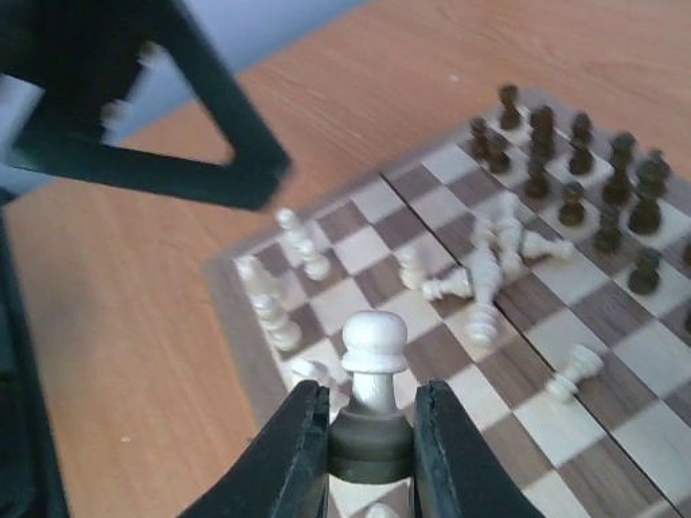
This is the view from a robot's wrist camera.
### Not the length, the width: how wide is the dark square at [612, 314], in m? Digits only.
0.027

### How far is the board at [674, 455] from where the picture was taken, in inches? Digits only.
8.6

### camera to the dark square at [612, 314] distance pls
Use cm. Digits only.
26.9

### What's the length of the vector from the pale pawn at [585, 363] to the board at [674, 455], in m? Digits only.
0.051

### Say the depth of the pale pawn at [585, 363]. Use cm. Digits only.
25.2

